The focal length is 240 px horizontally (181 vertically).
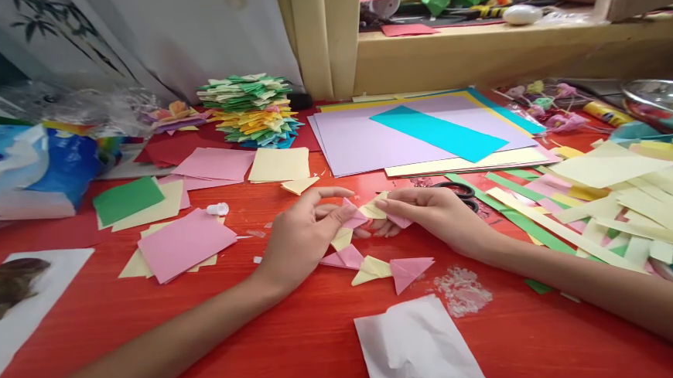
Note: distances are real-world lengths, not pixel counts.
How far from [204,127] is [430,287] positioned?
17.75 inches

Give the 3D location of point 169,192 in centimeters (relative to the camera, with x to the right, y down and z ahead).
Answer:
(-21.5, 0.6, 32.2)

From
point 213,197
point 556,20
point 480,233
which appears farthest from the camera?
point 556,20

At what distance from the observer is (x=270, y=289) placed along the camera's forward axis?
18.3 centimetres

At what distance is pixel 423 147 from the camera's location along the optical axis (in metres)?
0.36

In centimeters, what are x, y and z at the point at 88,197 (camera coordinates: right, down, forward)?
(-32.7, 1.5, 33.2)

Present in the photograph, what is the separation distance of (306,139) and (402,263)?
0.29m

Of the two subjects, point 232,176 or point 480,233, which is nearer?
point 480,233

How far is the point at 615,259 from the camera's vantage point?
217mm

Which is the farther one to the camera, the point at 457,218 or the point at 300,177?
the point at 300,177

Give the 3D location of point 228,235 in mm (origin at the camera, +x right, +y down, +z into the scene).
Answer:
(-116, 66, 266)

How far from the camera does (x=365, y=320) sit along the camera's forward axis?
7.43 inches

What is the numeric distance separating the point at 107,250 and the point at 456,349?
0.35 m

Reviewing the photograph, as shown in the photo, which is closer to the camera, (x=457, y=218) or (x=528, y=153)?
(x=457, y=218)

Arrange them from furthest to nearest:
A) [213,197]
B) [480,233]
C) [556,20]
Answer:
[556,20], [213,197], [480,233]

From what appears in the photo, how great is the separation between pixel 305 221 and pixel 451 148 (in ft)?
0.89

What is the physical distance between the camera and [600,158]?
29.3cm

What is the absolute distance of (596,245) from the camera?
0.755 feet

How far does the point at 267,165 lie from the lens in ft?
1.14

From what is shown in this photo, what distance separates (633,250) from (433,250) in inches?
7.13

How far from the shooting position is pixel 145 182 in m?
0.34

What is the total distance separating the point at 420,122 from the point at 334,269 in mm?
337

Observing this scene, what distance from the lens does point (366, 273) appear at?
217 millimetres
